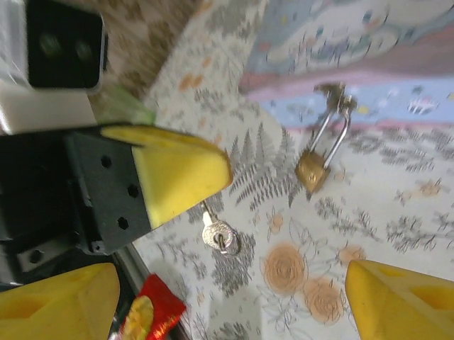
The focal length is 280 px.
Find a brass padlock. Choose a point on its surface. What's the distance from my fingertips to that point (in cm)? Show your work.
Where the fingertips would meet: at (232, 275), depth: about 9.3 cm
Brass padlock: at (313, 168), depth: about 22.9 cm
Ahead = object depth - fingertip depth = 22.9 - 9.3 = 13.6 cm
Right of the fingertips: about 6.8 cm
Down from the fingertips: about -3.7 cm
Distance = sqrt(ahead^2 + right^2 + down^2) = sqrt(13.6^2 + 6.8^2 + (-3.7)^2) = 15.6 cm
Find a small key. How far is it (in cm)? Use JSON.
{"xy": [220, 235], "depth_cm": 29.9}
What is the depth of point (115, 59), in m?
0.635
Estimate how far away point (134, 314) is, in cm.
30.5
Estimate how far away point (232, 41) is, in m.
0.451
